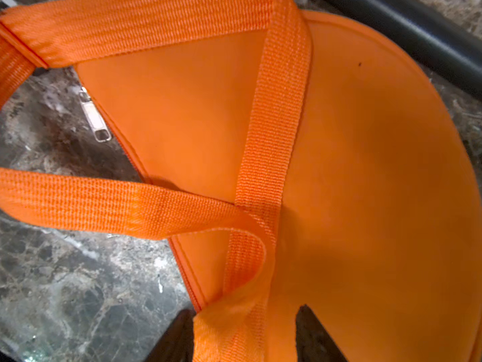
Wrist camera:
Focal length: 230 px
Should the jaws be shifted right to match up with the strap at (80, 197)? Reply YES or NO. NO.
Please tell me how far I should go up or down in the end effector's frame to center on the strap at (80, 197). 4.0 cm up.
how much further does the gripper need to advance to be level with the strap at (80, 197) Approximately 2.6 cm.
